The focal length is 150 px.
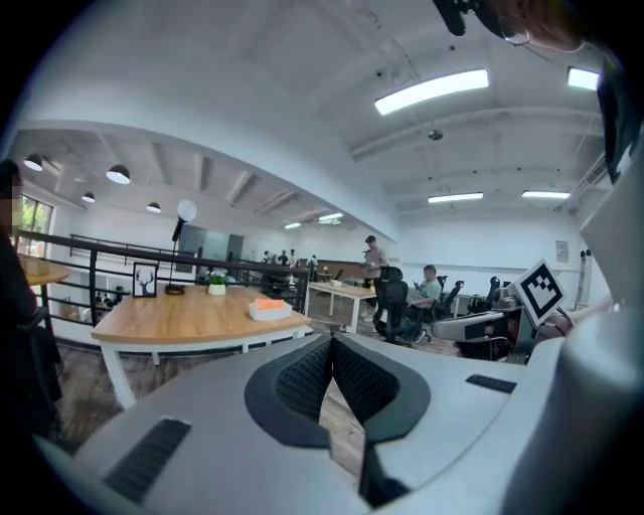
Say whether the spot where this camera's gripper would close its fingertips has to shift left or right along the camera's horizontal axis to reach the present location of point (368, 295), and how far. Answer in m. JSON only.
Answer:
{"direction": "right", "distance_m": 0.625}

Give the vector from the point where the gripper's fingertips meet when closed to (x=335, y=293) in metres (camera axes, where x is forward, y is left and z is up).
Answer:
(2.221, -0.129, -0.508)

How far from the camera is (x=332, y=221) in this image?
5.75 m

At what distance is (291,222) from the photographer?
651.2 cm

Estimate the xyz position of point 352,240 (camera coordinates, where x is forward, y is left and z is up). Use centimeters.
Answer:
(562.1, -96.5, 60.7)

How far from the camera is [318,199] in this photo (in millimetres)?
2492

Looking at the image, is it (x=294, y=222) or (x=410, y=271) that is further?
(x=294, y=222)

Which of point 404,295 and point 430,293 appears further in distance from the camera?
point 430,293

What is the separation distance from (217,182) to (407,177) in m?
6.27

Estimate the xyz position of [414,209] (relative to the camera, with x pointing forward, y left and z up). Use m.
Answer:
(4.308, -2.733, 1.491)

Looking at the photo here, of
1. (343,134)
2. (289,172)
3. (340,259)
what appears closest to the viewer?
(289,172)

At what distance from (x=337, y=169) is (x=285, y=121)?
1.26 m

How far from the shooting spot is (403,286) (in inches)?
62.56

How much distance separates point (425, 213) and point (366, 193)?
2324 millimetres

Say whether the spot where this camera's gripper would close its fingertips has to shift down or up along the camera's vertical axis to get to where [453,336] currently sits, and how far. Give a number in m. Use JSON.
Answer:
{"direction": "down", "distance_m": 0.055}

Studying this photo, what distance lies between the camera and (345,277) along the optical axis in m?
5.51

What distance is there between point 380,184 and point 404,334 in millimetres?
3755

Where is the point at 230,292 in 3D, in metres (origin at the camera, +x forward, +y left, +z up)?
(1.189, 0.835, -0.306)

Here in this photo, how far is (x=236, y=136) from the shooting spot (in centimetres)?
141.1

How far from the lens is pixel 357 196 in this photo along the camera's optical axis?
3.13 meters

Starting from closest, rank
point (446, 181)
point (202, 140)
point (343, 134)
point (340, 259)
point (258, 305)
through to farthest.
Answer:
point (258, 305)
point (202, 140)
point (343, 134)
point (446, 181)
point (340, 259)

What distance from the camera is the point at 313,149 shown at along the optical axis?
225.7 cm

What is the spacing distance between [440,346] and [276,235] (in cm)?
668.6

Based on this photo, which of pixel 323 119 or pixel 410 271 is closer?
pixel 323 119

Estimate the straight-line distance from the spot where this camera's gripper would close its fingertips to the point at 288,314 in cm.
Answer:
81.8

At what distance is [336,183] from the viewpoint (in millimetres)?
2667

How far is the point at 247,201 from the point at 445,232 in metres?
7.54
